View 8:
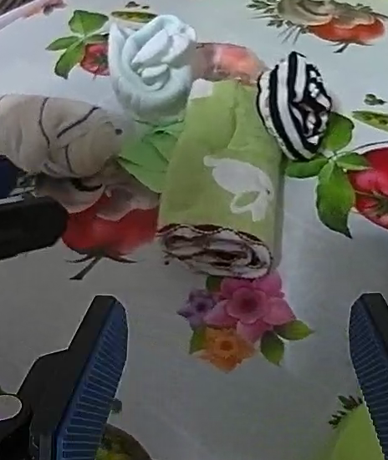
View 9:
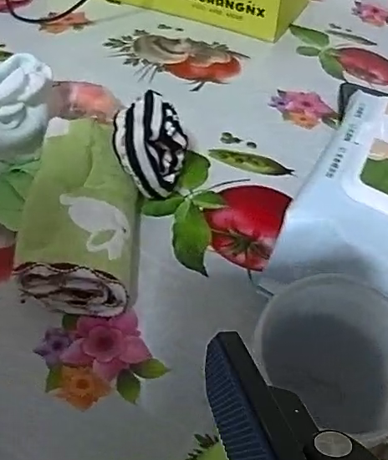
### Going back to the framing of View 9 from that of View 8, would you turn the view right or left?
right

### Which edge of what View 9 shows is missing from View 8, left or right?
right

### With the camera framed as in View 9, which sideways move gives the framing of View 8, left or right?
left

